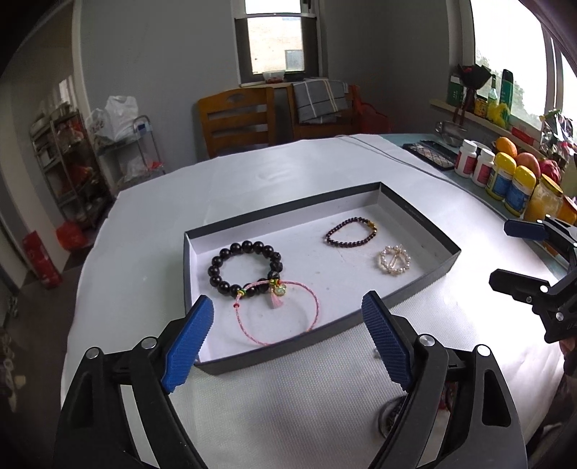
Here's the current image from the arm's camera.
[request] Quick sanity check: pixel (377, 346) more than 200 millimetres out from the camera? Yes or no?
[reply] no
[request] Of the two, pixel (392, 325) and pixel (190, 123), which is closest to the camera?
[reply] When pixel (392, 325) and pixel (190, 123) are compared by distance to the camera, the closer is pixel (392, 325).
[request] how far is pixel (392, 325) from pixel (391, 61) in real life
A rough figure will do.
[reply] The estimated distance from pixel (392, 325) to pixel (391, 61) is 1490 millimetres.
